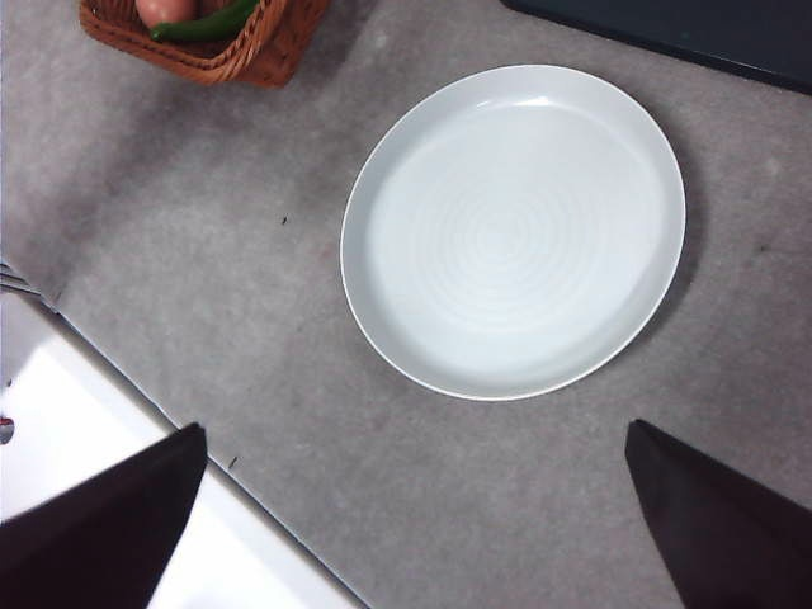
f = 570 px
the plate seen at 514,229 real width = 7.3 inches
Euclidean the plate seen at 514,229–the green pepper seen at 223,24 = 10.0 inches
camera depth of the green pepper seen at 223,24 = 15.6 inches
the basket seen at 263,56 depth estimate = 14.8 inches
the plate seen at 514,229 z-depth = 12.4 inches
